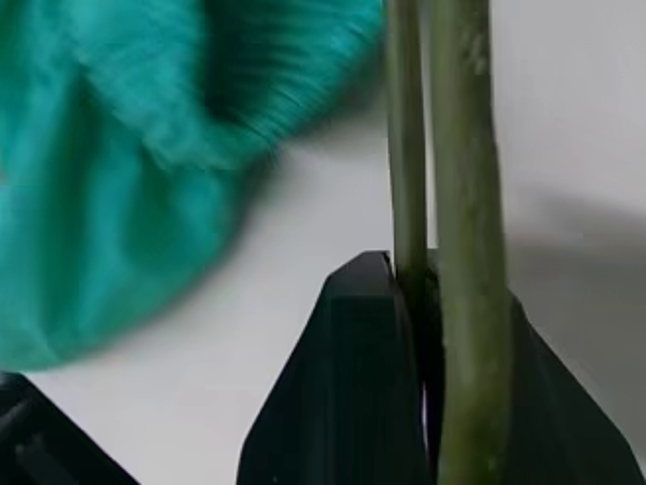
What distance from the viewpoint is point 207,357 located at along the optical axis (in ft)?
0.52

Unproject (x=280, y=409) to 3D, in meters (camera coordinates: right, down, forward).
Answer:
(-0.004, 0.015, 0.069)

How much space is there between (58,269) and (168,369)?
0.03 meters

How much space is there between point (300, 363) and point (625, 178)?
0.185 ft

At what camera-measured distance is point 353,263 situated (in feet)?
0.29

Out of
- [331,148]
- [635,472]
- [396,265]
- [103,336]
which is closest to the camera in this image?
[635,472]

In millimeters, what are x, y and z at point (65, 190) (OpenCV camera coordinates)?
(-47, -10, 142)

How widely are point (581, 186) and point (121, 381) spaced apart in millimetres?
113

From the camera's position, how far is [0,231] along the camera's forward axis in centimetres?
14.7

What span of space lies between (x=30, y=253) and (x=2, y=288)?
0.01 m

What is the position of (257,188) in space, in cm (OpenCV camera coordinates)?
(-1.2, -1.0, 13.9)

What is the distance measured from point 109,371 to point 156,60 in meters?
0.09

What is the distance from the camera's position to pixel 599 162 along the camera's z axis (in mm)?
106

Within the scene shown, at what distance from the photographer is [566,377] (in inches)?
2.85

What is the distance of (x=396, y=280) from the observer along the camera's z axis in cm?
8.8

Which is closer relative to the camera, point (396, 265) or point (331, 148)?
point (396, 265)

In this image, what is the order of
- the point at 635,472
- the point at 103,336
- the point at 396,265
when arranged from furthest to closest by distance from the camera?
the point at 103,336, the point at 396,265, the point at 635,472

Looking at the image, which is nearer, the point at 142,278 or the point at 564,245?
the point at 564,245

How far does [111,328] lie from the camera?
6.43 inches

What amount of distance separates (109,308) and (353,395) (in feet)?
0.33

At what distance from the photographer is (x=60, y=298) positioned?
15.6cm

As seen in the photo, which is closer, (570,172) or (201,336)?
(570,172)

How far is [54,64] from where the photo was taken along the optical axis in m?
0.13
